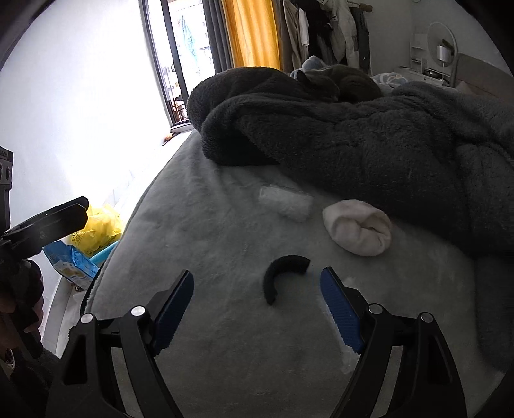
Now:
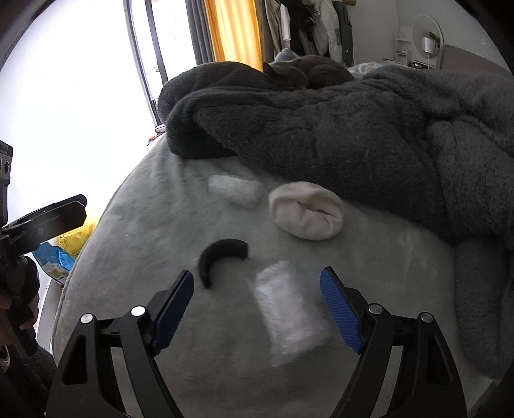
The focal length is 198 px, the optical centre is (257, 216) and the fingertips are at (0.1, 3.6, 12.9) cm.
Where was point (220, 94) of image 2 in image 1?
[263, 101]
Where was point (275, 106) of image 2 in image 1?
[318, 118]
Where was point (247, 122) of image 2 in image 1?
[295, 134]
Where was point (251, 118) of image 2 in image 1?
[298, 130]
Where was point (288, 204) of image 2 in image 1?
[348, 223]
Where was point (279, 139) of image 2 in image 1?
[328, 154]
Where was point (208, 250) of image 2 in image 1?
[272, 266]
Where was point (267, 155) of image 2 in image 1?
[316, 170]
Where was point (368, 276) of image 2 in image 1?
[409, 288]
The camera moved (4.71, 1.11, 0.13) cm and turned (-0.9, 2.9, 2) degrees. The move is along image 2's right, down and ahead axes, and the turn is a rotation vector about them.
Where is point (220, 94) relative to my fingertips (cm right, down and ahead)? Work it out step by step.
In image 1: (263, 101)
Lens distortion: too large to triangulate
Estimated depth ≈ 24.5 cm
Right of the camera ≈ -5.4 cm
Down from the camera ≈ -17.8 cm
From the fingertips = (right, down, depth) - fingertips = (-5.4, -17.8, 24.5) - (0.1, 3.6, 12.9) = (-5.5, -21.4, 11.6) cm
Between the fingers? no
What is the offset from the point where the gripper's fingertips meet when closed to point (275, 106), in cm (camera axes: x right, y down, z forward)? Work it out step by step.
In image 1: (318, 118)
Lens distortion: too large to triangulate
Estimated depth ≈ 26.8 cm
Right of the camera ≈ 2.8 cm
Down from the camera ≈ -16.9 cm
From the fingertips = (right, down, depth) - fingertips = (2.8, -16.9, 26.8) - (0.1, 3.6, 12.9) = (2.7, -20.5, 13.9) cm
Between the fingers? no
